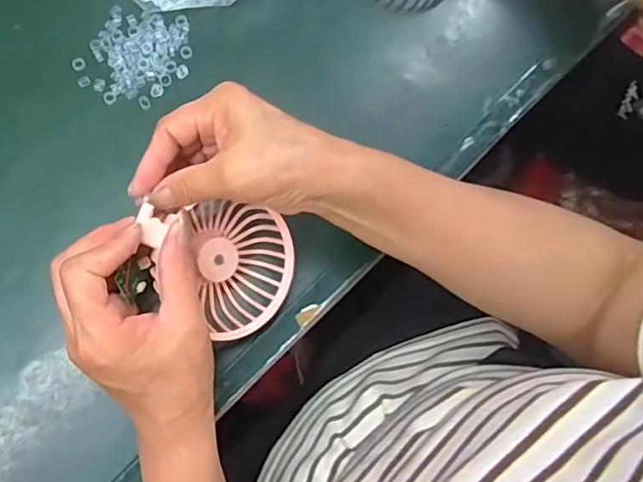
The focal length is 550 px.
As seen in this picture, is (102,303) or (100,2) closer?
(102,303)

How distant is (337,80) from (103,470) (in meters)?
0.308

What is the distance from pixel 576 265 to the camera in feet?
1.189

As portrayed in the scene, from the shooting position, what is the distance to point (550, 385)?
0.313 m

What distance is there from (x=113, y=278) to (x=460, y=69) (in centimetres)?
30.1

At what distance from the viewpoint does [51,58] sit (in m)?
0.382

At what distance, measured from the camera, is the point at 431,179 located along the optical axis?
33.9 centimetres

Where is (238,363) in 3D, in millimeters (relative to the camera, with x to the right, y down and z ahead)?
(-57, 76, 370)

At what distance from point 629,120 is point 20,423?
586 millimetres

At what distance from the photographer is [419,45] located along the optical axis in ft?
1.440

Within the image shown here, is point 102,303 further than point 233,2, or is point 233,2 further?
point 233,2

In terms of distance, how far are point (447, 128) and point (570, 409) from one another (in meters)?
0.209

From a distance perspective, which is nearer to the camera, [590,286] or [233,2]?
[590,286]

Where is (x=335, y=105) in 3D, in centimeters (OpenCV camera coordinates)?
(0.9, -10.3, 41.5)

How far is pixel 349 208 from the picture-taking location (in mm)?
318

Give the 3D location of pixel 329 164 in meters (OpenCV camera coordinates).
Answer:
(0.003, -0.042, 0.295)

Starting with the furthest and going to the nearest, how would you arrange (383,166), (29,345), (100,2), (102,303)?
1. (100,2)
2. (29,345)
3. (383,166)
4. (102,303)

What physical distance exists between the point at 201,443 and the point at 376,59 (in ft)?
0.967

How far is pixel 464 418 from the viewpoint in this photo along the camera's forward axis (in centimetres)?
33.0

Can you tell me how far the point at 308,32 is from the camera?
1.387 feet

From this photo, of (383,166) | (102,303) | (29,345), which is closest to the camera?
(102,303)

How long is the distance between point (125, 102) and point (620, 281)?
0.331 meters

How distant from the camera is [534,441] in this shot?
29.0cm
